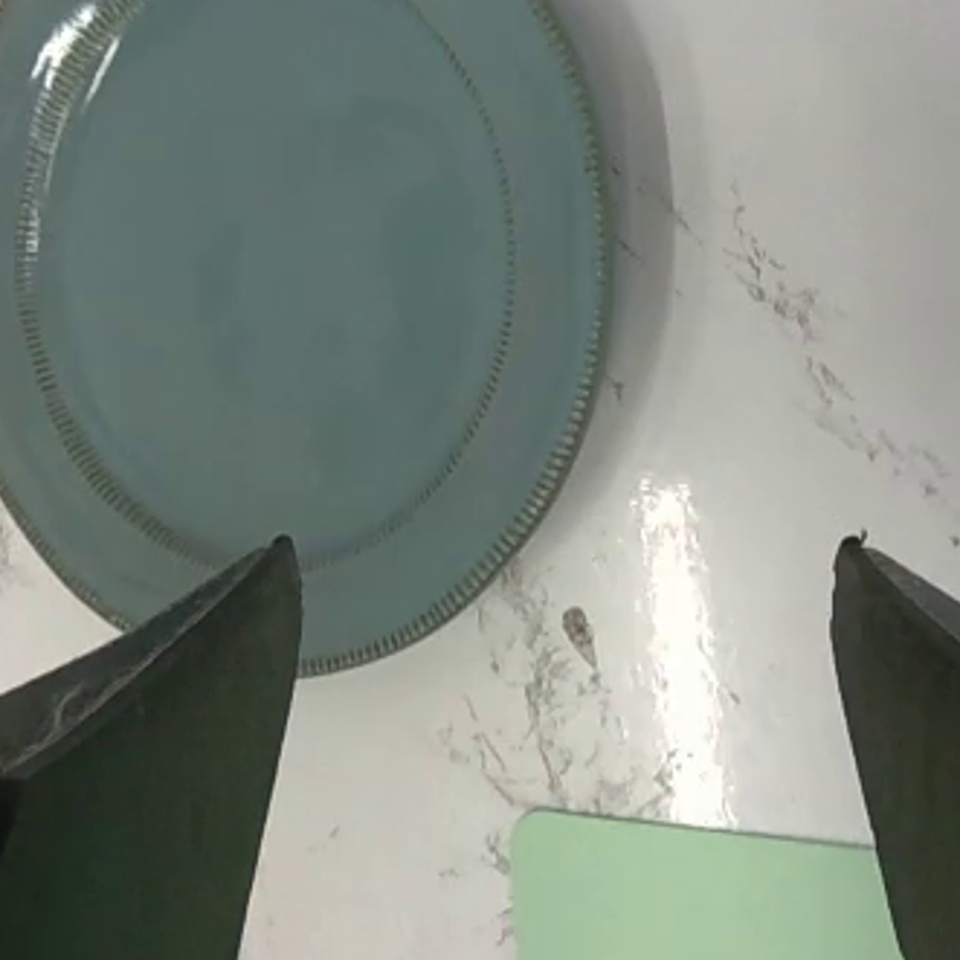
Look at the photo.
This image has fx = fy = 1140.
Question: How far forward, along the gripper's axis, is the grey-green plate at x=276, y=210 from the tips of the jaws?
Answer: 15.4 centimeters

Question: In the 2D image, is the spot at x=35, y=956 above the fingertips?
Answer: no

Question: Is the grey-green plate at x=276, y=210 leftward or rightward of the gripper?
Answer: left

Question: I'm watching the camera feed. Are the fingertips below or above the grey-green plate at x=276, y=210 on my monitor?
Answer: below

